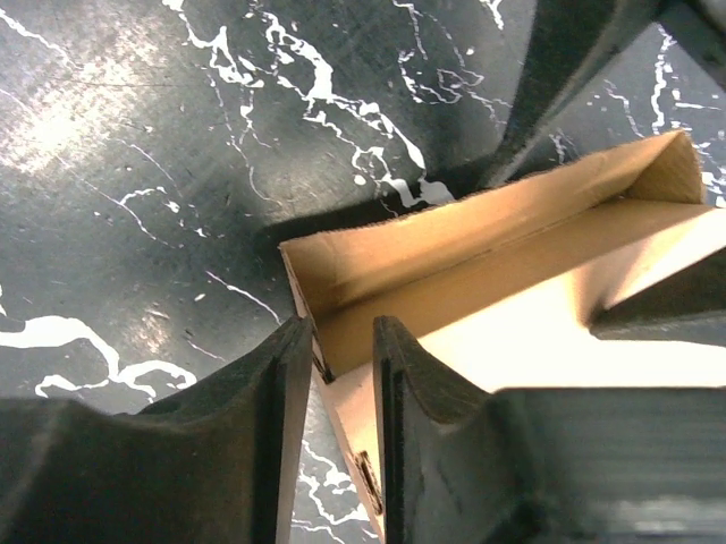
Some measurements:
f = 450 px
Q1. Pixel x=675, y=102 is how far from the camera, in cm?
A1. 22.9

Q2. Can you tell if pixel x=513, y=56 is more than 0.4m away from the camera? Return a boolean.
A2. false

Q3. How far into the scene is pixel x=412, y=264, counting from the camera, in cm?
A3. 18.1

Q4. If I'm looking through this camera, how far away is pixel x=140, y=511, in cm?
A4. 4.2

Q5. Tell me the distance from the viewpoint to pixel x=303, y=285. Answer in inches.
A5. 6.5

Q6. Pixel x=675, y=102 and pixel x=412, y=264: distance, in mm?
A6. 172

